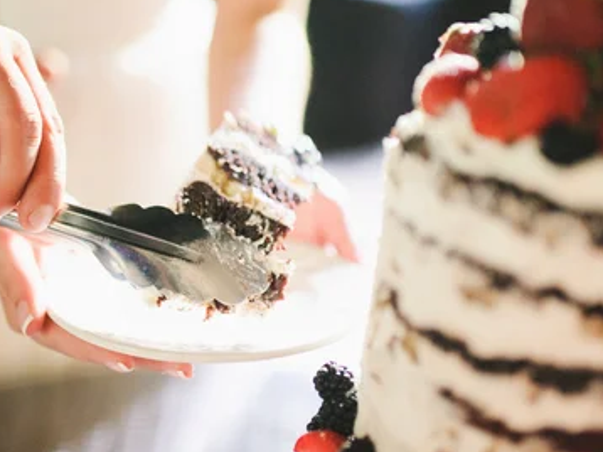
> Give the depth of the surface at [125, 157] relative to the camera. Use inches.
39.2 in.
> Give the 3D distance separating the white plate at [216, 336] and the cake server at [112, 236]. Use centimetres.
8.5 cm.
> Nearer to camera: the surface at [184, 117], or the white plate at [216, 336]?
The white plate at [216, 336].
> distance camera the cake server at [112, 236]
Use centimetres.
68.7 cm.
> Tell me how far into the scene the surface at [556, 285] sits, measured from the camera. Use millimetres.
513 mm.
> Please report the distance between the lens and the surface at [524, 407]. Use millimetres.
524 mm.
